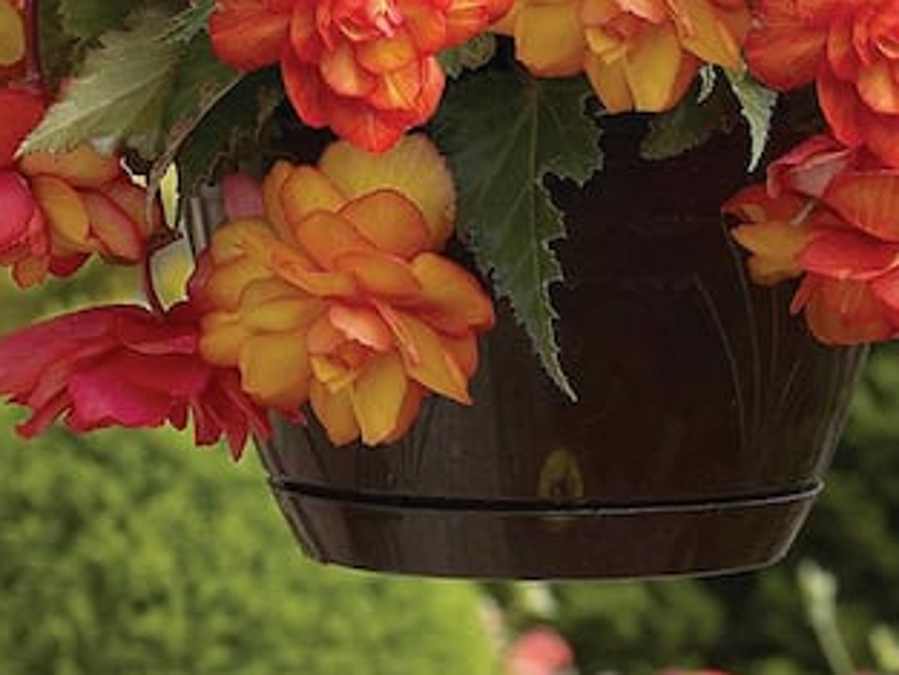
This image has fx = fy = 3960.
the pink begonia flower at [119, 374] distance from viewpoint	5.0 ft
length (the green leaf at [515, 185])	0.4 ft
